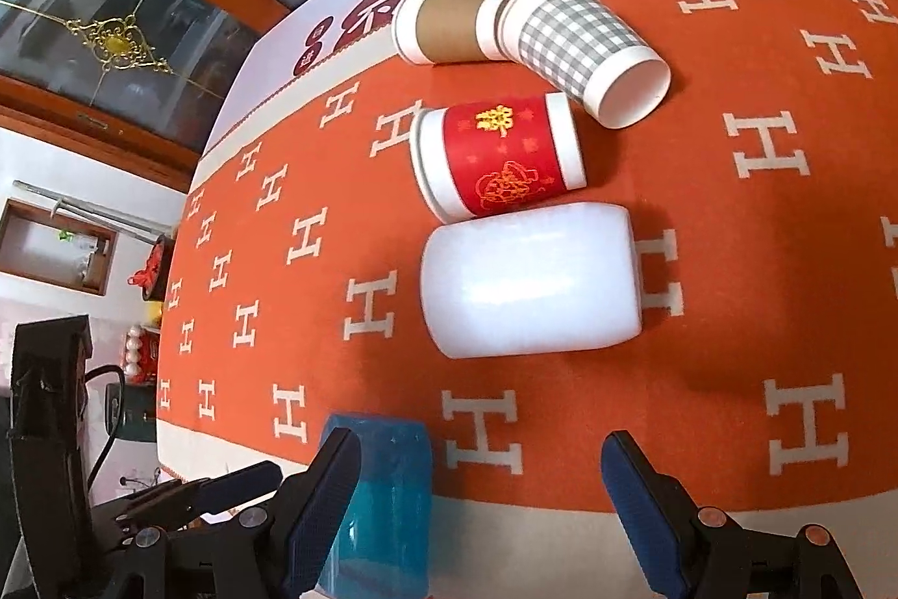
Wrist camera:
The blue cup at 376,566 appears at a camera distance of 167 millimeters.
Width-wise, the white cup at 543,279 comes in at 63 millimeters.
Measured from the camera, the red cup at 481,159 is 177 millimeters away.
